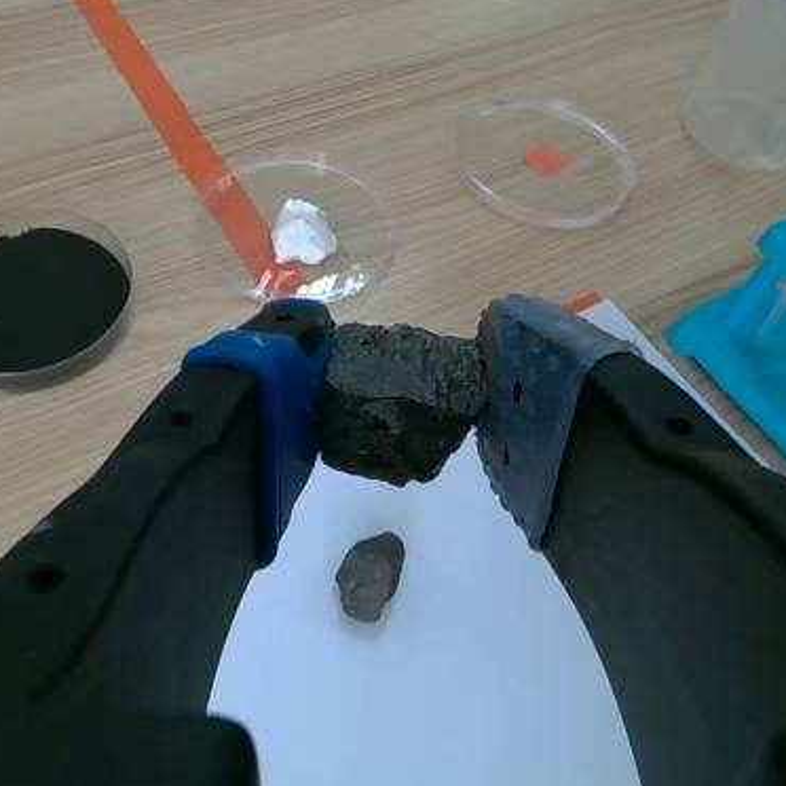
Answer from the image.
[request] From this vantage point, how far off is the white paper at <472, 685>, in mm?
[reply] 262 millimeters
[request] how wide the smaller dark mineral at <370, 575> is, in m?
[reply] 0.02 meters
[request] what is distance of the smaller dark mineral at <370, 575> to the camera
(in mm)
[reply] 262 millimeters
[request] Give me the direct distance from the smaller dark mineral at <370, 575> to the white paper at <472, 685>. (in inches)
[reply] 2 inches
